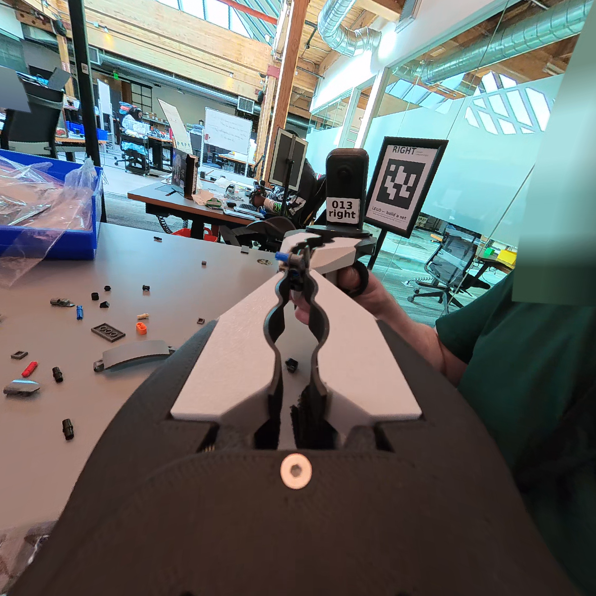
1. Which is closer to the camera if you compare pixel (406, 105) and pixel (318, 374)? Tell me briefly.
Looking at pixel (406, 105) and pixel (318, 374), the camera sits closer to pixel (318, 374).
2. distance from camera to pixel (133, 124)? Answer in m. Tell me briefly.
Measured from the camera, pixel (133, 124) is 4.86m away.
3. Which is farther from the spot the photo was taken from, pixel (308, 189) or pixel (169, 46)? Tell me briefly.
In this photo, of pixel (308, 189) and pixel (169, 46), the more distant one is pixel (169, 46).
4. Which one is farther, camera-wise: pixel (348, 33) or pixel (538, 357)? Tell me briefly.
Out of pixel (348, 33) and pixel (538, 357), the one further from the camera is pixel (348, 33).
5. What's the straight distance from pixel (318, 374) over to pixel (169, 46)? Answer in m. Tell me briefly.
Pixel (169, 46) lies at a distance from pixel (318, 374) of about 7.17m.
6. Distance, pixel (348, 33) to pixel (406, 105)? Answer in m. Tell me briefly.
The distance separating pixel (348, 33) and pixel (406, 105) is roughly 1.71m.
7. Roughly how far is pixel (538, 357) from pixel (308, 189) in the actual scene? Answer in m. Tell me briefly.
The Euclidean distance from pixel (538, 357) to pixel (308, 189) measures 1.81m.
